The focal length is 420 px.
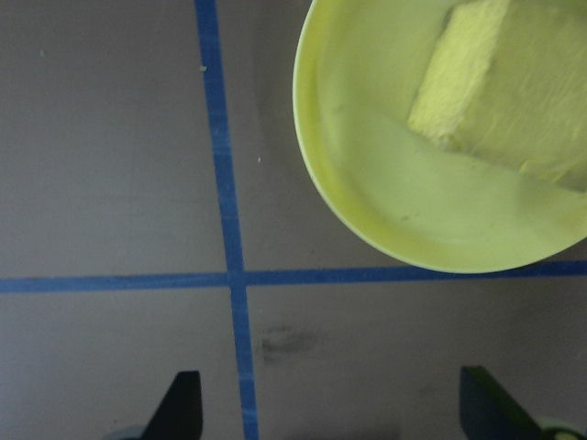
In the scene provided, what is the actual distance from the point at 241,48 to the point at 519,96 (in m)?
0.13

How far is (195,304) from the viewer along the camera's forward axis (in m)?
0.26

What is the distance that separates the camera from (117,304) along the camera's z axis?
0.843 ft

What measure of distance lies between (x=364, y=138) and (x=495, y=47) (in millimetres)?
82

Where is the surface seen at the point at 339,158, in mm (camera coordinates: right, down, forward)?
(22, -32, 221)

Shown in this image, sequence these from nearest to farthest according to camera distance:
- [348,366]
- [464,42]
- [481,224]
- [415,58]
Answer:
[464,42]
[415,58]
[481,224]
[348,366]

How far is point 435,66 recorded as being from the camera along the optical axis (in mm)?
195

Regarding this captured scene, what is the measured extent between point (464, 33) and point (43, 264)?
0.25 metres

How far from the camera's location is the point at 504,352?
10.60 inches

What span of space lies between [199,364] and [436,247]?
16.4 centimetres

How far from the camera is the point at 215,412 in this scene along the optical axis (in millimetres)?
287

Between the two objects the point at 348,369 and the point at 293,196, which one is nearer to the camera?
the point at 293,196

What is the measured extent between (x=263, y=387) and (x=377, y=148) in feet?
0.56

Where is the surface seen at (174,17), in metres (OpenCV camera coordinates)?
(-0.058, -0.096, 0.202)

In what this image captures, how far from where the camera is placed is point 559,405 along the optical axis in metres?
0.28

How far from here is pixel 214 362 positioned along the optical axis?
272 mm

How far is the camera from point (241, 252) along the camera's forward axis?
9.63 inches

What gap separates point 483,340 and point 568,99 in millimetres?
166

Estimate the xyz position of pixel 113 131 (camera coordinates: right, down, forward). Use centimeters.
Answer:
(-9.6, -4.6, 22.1)

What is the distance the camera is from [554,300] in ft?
0.84

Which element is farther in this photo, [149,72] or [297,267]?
[297,267]

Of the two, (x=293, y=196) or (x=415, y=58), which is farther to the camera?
(x=293, y=196)

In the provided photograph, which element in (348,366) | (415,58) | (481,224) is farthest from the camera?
(348,366)
